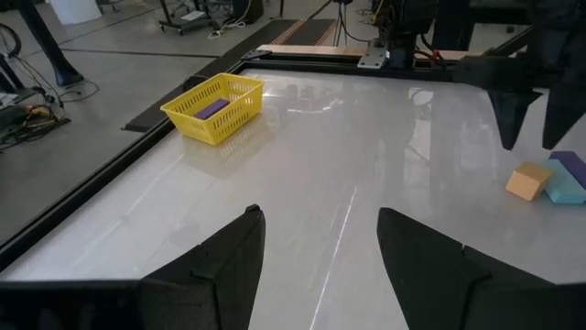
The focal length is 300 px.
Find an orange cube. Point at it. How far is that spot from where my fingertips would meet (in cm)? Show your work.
Where the fingertips would meet: at (323, 219), depth ≈ 11.0 cm
Orange cube: at (528, 180), depth ≈ 32.9 cm
Forward = object depth - fingertip depth = 32.9 - 11.0 = 21.9 cm
Right of the fingertips ≈ 25.2 cm
Down from the fingertips ≈ -0.5 cm
Total distance = √(forward² + right² + down²) = √(21.9² + 25.2² + (-0.5)²) = 33.4 cm
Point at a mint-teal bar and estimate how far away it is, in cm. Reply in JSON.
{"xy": [565, 189], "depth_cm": 32.8}
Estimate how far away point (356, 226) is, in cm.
33.7
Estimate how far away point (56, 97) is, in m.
2.788
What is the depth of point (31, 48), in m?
3.358
